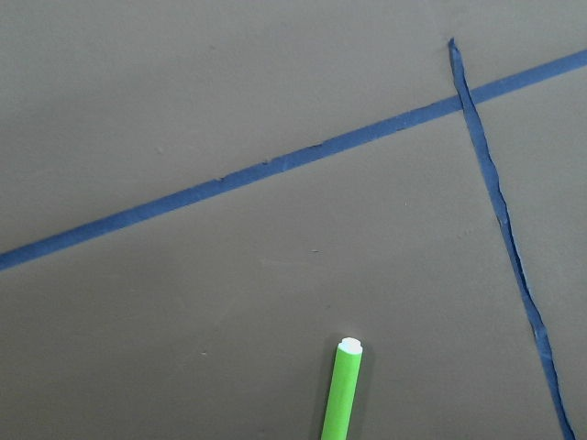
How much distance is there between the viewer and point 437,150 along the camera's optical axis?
0.911 feet

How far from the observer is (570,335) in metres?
0.291

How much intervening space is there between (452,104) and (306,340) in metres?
0.180

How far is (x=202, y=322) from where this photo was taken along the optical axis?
27.2 centimetres

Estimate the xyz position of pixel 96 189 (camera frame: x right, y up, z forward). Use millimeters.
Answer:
(-122, 20, 264)

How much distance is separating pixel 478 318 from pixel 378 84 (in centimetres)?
16.8

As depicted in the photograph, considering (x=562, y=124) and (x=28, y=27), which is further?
(x=562, y=124)

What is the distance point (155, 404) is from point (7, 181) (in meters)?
0.166

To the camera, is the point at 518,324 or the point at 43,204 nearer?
the point at 43,204

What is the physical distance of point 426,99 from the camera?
0.903 ft

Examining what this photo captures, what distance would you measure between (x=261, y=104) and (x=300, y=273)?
110mm

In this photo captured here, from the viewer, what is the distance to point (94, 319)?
0.268 m

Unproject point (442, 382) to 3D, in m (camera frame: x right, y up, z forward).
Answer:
(0.099, -0.107, 0.285)

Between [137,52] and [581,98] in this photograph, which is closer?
[137,52]

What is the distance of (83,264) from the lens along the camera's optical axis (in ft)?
0.872

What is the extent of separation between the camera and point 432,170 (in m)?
0.278

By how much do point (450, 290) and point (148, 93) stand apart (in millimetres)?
231

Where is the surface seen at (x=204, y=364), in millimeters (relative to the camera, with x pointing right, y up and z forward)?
(-58, -91, 273)

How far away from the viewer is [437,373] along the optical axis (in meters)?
0.284

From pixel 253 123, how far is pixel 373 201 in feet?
0.300

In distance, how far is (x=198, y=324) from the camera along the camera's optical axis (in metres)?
0.272
